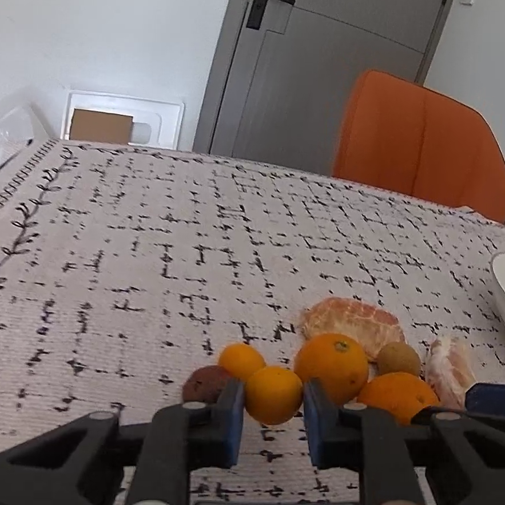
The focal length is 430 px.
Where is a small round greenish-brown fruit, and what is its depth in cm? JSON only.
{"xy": [396, 358], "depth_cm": 22.6}
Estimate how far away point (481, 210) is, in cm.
84.5
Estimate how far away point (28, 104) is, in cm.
133.0
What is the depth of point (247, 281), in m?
0.28
